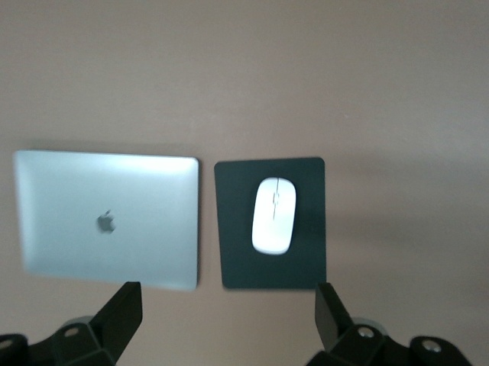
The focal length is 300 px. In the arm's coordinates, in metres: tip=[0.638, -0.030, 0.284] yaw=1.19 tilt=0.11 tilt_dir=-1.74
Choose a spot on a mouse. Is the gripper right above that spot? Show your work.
Mouse: pixel (273, 213)
Spot straight below the gripper: (259, 207)
Offset right in the picture ≈ 0.021 m
Offset up in the picture ≈ -0.009 m
Picture right, in the arm's axes = (cos(yaw), sin(yaw)) = (cos(1.19), sin(1.19)) = (0.372, 0.928)
Picture up, in the arm's axes = (-sin(yaw), cos(yaw)) = (-0.928, 0.372)
Move = offset right · picture right + offset up · picture up = 0.021 · (0.372, 0.928) + (-0.009) · (-0.928, 0.372) = (0.016, 0.016) m
Target = tip + move = (0.638, -0.030) + (0.016, 0.016) = (0.654, -0.014) m
Distance to move = √(0.016² + 0.016²) = 0.023 m
Lined up (within 0.02 m)? 0.023 ≥ 0.02, so no
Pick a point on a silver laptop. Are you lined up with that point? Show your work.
Silver laptop: pixel (112, 217)
Spot straight below the gripper: (259, 207)
Offset right in the picture ≈ -0.234 m
Offset up in the picture ≈ -0.017 m
Picture right, in the arm's axes = (cos(yaw), sin(yaw)) = (cos(1.19), sin(1.19)) = (0.372, 0.928)
Picture up, in the arm's axes = (-sin(yaw), cos(yaw)) = (-0.928, 0.372)
Move = offset right · picture right + offset up · picture up = -0.234 · (0.372, 0.928) + (-0.017) · (-0.928, 0.372) = (-0.071, -0.223) m
Target = tip + move = (0.638, -0.030) + (-0.071, -0.223) = (0.567, -0.253) m
Distance to move = √((-0.071)² + (-0.223)²) = 0.234 m
Lined up (within 0.02 m)? 0.234 ≥ 0.02, so no
